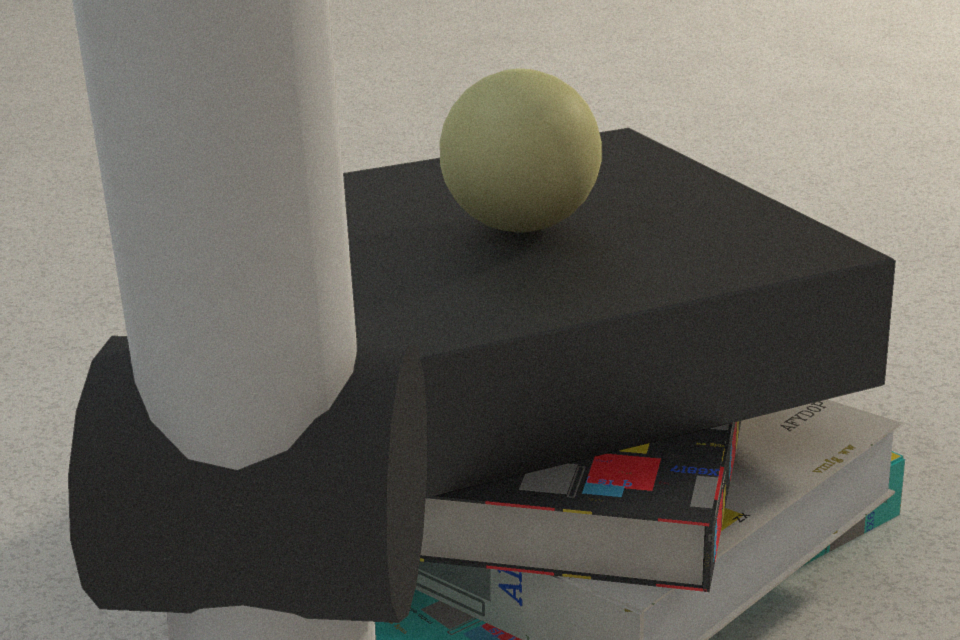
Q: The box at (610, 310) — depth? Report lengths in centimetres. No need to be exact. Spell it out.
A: Fifty-two centimetres.
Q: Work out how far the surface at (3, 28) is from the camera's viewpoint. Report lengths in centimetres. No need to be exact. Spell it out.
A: One hundred forty-five centimetres.
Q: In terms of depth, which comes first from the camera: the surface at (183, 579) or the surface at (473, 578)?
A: The surface at (183, 579).
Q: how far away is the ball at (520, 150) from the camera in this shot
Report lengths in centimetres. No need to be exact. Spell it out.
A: Fifty-five centimetres.
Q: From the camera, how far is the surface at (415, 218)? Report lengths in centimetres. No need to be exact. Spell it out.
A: Sixty centimetres.
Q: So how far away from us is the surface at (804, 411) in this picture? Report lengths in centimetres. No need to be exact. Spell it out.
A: Sixty-one centimetres.
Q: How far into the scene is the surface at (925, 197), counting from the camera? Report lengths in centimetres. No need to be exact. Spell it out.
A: One hundred centimetres.
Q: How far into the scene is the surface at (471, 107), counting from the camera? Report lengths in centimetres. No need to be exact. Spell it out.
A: Fifty-six centimetres.
